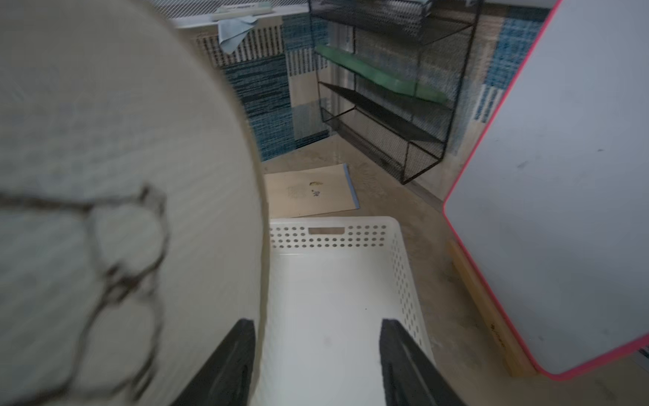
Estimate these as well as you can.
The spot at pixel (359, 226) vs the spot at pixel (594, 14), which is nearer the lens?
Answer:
the spot at pixel (594, 14)
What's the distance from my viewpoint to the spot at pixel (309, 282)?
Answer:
approximately 0.467 m
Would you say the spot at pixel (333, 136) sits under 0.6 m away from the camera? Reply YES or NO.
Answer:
NO
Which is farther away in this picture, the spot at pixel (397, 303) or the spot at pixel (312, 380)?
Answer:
the spot at pixel (397, 303)
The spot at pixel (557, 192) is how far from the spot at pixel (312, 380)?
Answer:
approximately 0.385 m
